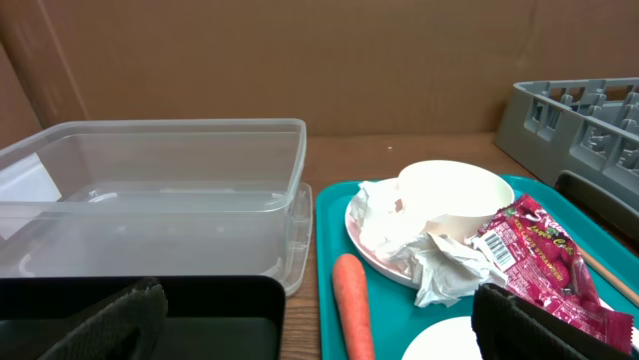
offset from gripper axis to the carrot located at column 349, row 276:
3 centimetres right, 13 centimetres down
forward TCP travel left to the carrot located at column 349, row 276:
15 centimetres
